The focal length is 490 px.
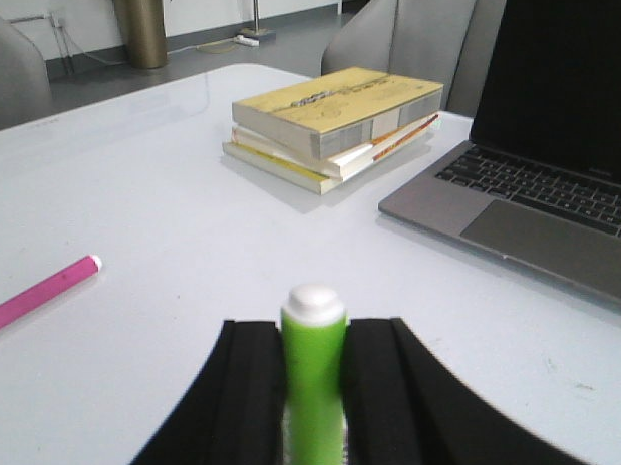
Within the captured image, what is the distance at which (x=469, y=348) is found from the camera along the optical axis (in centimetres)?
34.3

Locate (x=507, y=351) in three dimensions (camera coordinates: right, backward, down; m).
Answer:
(0.134, -0.342, 0.081)

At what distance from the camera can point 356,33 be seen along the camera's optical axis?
0.969 metres

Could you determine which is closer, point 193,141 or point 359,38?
point 193,141

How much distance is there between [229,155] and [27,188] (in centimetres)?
21.3

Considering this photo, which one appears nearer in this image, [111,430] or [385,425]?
[385,425]

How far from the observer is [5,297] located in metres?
0.370

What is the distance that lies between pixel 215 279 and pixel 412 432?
12.82 inches

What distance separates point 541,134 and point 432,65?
0.484 metres

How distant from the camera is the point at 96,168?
54.7 centimetres

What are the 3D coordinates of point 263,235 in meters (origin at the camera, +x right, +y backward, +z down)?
(-0.043, -0.449, 0.002)

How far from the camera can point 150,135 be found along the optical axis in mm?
626

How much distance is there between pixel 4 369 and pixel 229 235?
0.198 meters

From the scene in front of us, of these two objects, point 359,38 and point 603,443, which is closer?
point 603,443

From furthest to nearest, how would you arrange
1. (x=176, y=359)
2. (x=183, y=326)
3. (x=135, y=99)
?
(x=135, y=99) → (x=183, y=326) → (x=176, y=359)

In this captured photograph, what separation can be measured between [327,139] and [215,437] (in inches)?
16.61

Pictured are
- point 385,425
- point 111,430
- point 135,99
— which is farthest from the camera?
point 135,99

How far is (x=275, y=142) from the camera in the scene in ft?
1.746

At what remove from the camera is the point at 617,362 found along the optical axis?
337 millimetres

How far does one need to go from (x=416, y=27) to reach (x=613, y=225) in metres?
0.649

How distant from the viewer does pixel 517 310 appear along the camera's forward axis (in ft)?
1.233

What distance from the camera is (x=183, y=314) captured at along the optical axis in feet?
1.186

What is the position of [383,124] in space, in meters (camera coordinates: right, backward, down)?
(0.080, -0.537, -0.117)
